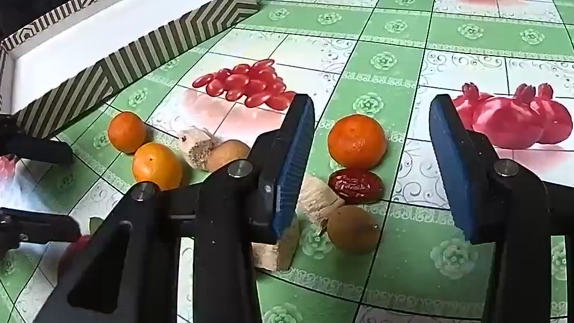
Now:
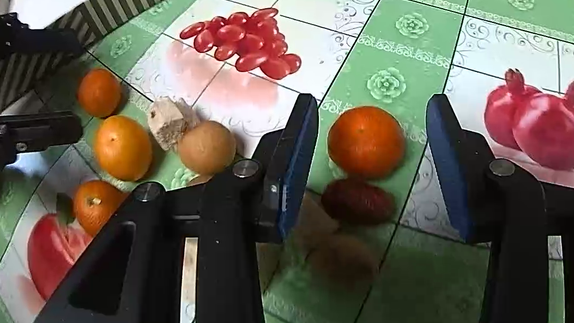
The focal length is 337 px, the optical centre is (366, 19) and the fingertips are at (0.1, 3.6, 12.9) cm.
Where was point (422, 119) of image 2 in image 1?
[400, 126]
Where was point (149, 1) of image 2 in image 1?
[160, 59]
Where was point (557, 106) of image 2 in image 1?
[508, 104]
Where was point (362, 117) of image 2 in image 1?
[352, 122]
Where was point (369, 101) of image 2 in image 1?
[356, 113]
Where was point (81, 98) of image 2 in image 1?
[111, 135]
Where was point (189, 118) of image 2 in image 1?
[215, 140]
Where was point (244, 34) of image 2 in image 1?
[248, 80]
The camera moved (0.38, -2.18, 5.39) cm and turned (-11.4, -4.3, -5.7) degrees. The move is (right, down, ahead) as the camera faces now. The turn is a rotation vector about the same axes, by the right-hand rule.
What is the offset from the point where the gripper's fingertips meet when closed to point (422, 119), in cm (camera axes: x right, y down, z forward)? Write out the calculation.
Match in image 1: (400, 126)
Lens distortion: small
With the camera's turn undone = (400, 126) rotated by (11.4, 4.3, 5.7) degrees = (417, 60)
Disparity in y = 60 - 119 = -59 px
Pixels from centre = 60 - 19 = 41 px
Depth = (focal length · move down - pixels from centre · move ahead) / disparity = (337 · (-2.18) - 41 · 5.39) / (-59) = (-734.66 - 220.99) / (-59) = -955.65 / (-59) = 16.2 cm
Right of the camera ≈ 2.8 cm
Down from the camera ≈ 5.0 cm
Offset = (right, down, depth) - fingertips = (2.8, 5.0, 16.2) - (0.1, 3.6, 12.9) = (2.7, 1.4, 3.3) cm
Between the fingers? no
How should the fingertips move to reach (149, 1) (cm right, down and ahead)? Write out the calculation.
Match in image 1: (160, 59)
Lens distortion: noticeable, but triangulation still works here
With the camera's turn undone = (160, 59) rotated by (11.4, 4.3, 5.7) degrees = (193, -27)
Disparity in x = 193 - 149 = 44 px
Pixels from centre = 193 - 366 = -173 px
Depth = (focal length · move right - pixels from centre · move ahead) / disparity = (337 · 0.38 - (-173) · 5.39) / 44 = (128.06 - (-932.47)) / 44 = 1060.53 / 44 = 24.1 cm
Right of the camera ≈ -18.3 cm
Down from the camera ≈ -1.5 cm
Offset = (right, down, depth) - fingertips = (-18.3, -1.5, 24.1) - (0.1, 3.6, 12.9) = (-18.4, -5.1, 11.2) cm
Between the fingers? no
